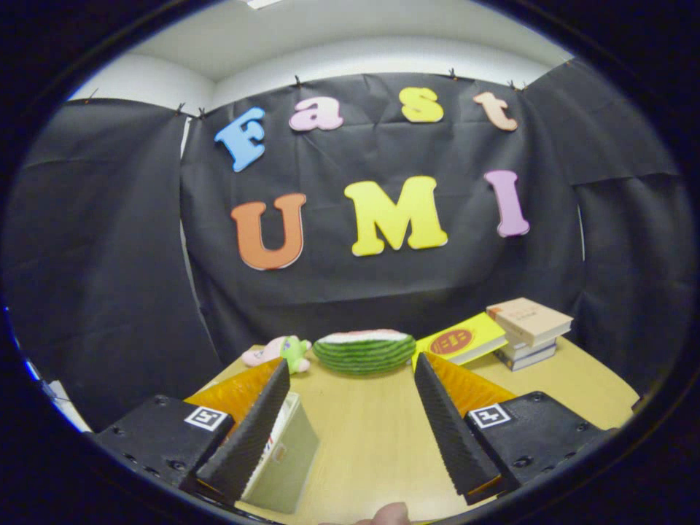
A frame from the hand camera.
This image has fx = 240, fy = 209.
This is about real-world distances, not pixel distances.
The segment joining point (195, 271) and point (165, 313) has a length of 261 mm.
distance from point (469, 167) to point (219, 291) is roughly 1177 mm
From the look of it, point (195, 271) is 882 mm from the camera.
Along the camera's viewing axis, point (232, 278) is 862 mm out.
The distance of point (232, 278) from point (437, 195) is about 875 mm.
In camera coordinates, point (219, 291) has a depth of 890 mm.
